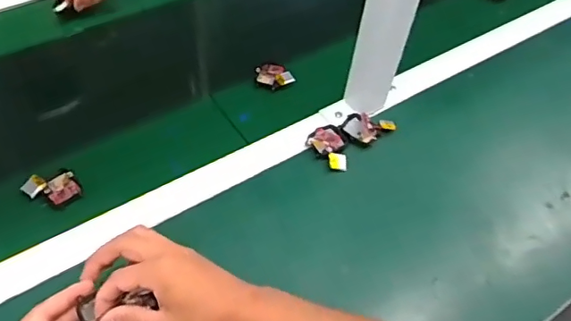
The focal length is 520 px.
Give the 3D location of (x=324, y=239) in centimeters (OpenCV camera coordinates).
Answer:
(4.1, 8.2, 54.8)

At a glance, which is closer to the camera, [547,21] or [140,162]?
[140,162]

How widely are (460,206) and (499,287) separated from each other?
3.63 inches

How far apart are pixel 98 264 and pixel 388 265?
28.2 cm

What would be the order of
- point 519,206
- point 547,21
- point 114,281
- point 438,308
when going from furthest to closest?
point 547,21, point 519,206, point 438,308, point 114,281

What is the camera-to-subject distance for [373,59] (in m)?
0.601

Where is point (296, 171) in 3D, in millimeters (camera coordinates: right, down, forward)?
(12, 12, 602)

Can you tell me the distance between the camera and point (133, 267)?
43.3 cm

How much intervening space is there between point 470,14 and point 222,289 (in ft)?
2.139

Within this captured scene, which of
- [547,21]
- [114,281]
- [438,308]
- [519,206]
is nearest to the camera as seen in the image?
[114,281]

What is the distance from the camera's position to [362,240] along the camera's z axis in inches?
21.58

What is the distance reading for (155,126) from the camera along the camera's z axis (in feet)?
2.087

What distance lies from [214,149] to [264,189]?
3.42 inches

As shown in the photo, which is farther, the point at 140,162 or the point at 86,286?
the point at 140,162

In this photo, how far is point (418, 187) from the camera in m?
0.591

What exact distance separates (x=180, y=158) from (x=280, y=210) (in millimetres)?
141

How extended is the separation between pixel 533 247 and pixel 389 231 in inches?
6.37

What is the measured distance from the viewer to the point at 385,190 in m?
0.584

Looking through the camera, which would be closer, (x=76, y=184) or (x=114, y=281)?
(x=114, y=281)

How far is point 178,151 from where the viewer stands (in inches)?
24.57

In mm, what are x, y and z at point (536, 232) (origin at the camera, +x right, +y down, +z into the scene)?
(276, 79, 579)

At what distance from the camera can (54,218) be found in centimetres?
55.5

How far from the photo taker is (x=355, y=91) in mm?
642
